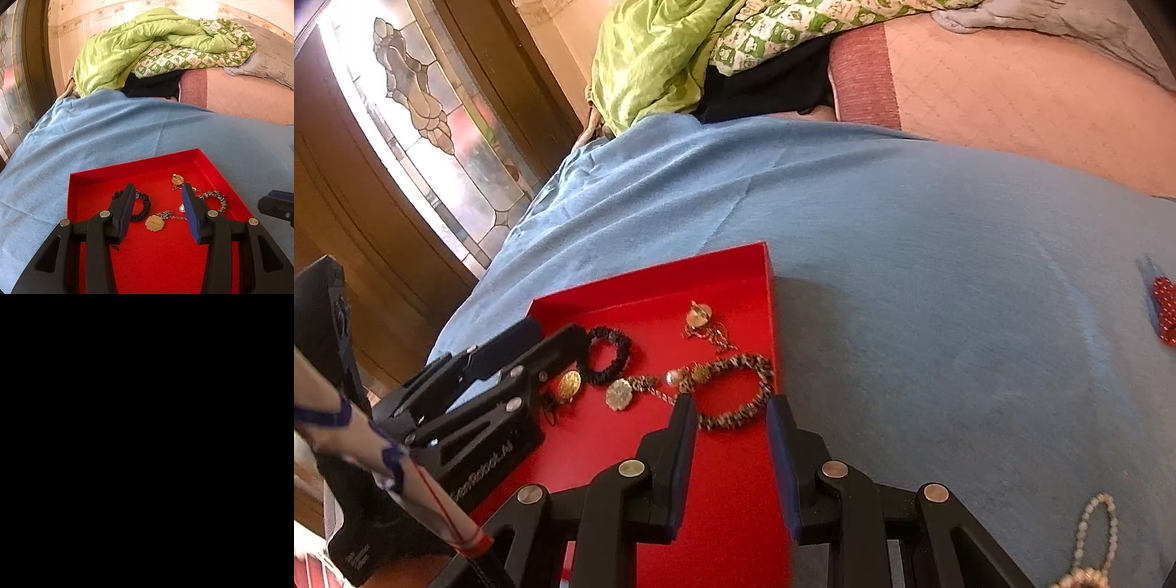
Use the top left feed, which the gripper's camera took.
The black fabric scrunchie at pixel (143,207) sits 8 in from the camera.
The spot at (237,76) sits 17 in from the camera.
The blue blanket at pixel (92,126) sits 14 in from the camera.
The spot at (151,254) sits 5 in from the camera.
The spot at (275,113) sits 17 in from the camera.
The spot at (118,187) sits 9 in from the camera.
